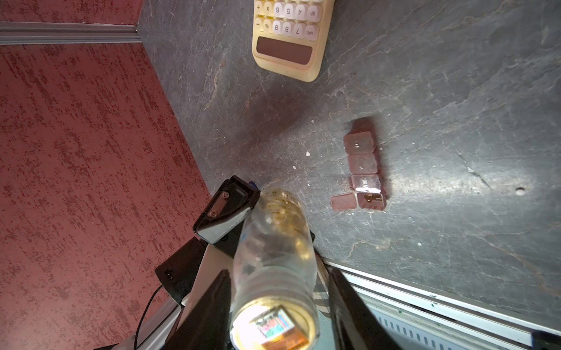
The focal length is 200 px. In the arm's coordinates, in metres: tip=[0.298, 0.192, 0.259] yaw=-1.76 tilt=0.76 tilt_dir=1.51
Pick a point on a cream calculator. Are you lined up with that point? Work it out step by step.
Cream calculator: at (291, 24)
Going straight down, the gripper lands at: (275, 282)
Offset right in the picture ≈ -0.171 m (measured in the arm's xy plane; from this camera angle, the point appears right of the landing spot)
Offset up in the picture ≈ 0.108 m
Picture right, in the arm's axes = (cos(yaw), sin(yaw)) = (cos(-1.76), sin(-1.76)) = (-0.188, -0.982)
Picture up, in the arm's axes = (-sin(yaw), cos(yaw)) = (0.982, -0.188)
Move = offset right × picture right + offset up × picture up = -0.171 × (-0.188, -0.982) + 0.108 × (0.982, -0.188) = (0.138, 0.148) m
New position = tip + move = (0.298, 0.192) + (0.138, 0.148) = (0.436, 0.340) m
Length of the move = √(0.138² + 0.148²) = 0.202 m
Lined up (within 0.02 m)? 0.202 ≥ 0.02, so no
